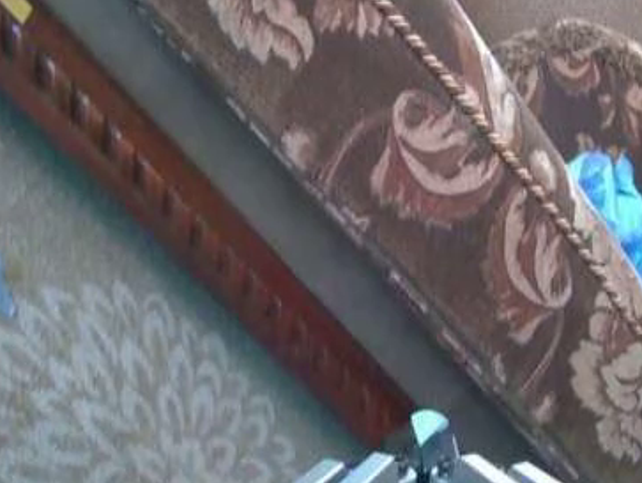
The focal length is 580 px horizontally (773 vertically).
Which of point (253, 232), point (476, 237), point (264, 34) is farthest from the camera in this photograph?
point (253, 232)

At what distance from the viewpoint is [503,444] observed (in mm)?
819

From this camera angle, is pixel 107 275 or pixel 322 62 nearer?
pixel 322 62

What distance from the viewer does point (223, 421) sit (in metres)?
0.745

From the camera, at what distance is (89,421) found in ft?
1.972

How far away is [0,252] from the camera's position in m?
0.641

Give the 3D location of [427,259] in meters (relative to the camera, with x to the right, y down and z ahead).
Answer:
(0.119, 0.014, 0.630)

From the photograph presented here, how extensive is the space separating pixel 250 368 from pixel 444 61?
442 millimetres

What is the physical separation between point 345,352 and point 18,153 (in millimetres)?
443

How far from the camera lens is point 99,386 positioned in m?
0.635

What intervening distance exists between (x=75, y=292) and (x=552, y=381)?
0.570 metres

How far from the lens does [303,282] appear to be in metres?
0.740

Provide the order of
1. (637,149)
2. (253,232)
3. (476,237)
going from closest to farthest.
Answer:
(476,237) < (253,232) < (637,149)

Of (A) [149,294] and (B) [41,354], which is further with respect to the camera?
(A) [149,294]

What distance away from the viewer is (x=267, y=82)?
22.35 inches

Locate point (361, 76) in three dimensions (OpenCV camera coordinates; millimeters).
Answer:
(42, -123, 576)

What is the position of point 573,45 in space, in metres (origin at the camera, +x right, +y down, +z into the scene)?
(0.561, -0.328, 1.225)

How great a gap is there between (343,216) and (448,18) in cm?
19.3

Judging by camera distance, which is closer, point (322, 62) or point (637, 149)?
point (322, 62)

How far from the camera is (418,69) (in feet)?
1.909

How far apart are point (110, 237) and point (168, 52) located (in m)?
0.237

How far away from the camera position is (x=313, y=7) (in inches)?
21.85

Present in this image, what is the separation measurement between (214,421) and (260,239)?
7.11 inches
